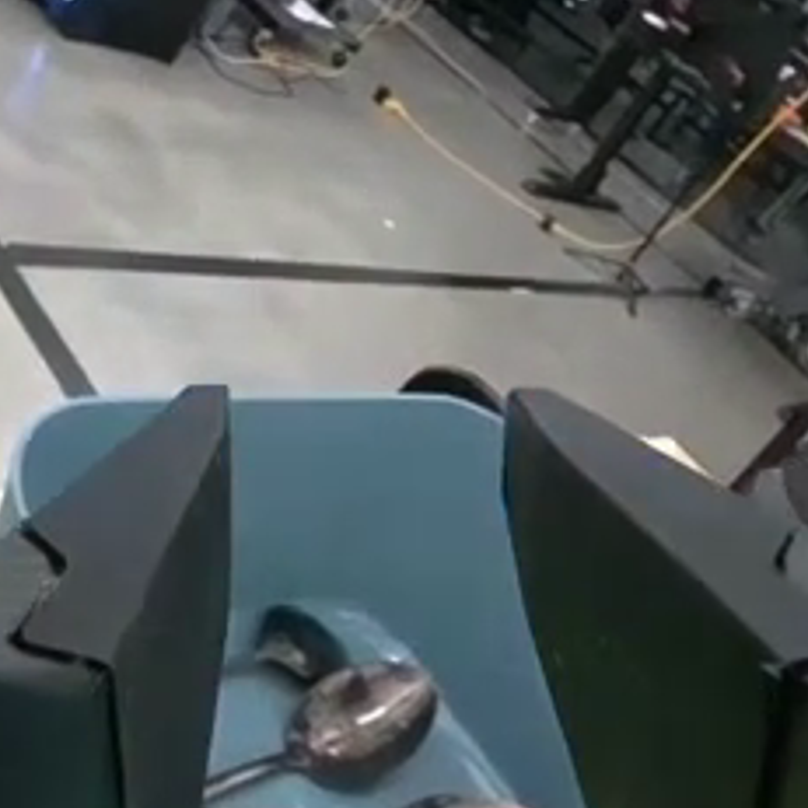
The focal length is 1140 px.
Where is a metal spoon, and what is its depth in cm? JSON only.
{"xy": [362, 725], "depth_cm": 43.0}
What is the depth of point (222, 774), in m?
0.403
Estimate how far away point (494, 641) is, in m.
0.474
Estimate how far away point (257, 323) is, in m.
2.495
